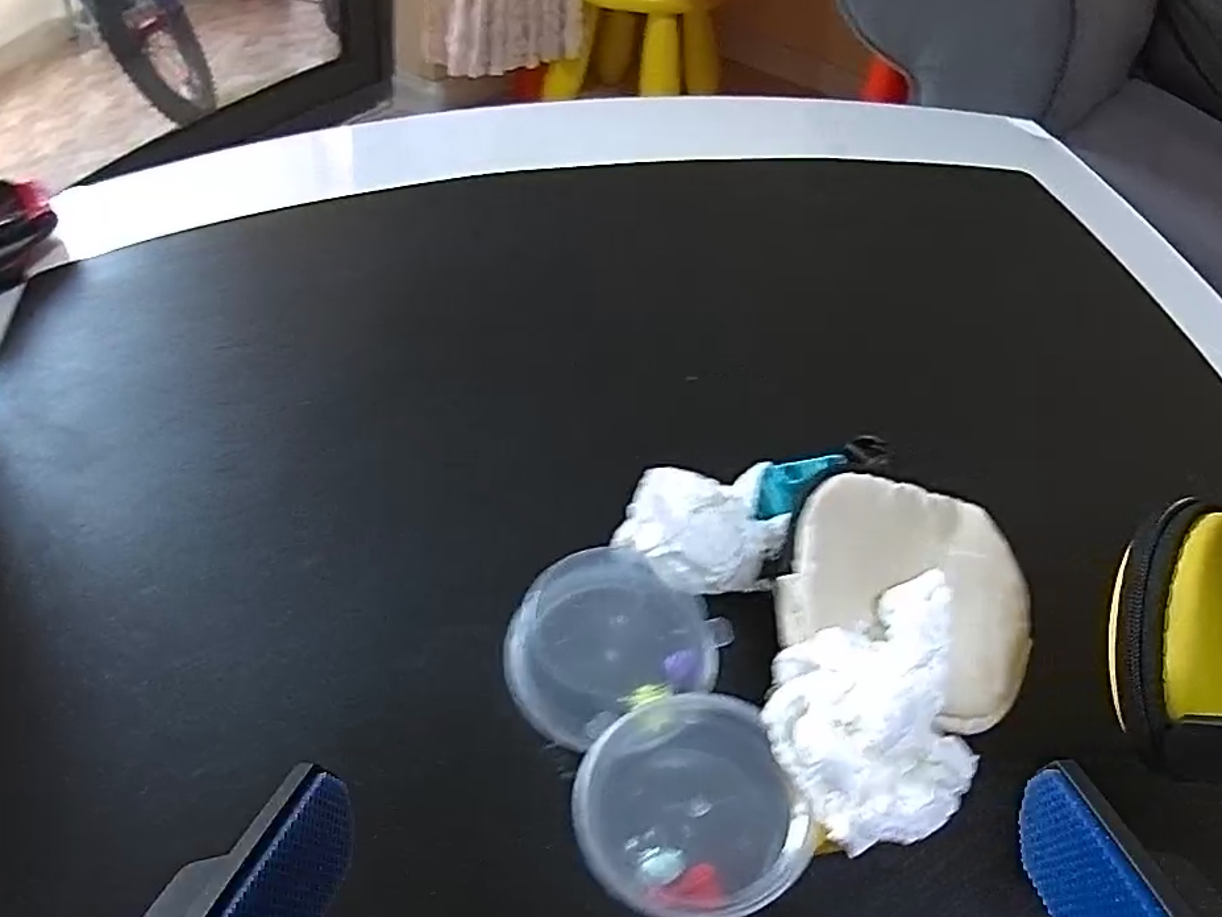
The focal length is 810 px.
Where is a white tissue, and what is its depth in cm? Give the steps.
Location: (850, 708)
Edge pixels: (767, 732), (941, 703)
Size in the image = √((941 - 767)² + (732 - 703)²) = 176 px
Real size ≈ 4.5 cm
Distance from the camera = focal length × real size / size in the image = 810 × 4.5 / 176 = 20.7 cm
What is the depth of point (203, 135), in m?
1.07
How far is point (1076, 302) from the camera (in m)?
0.40
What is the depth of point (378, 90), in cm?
127.8
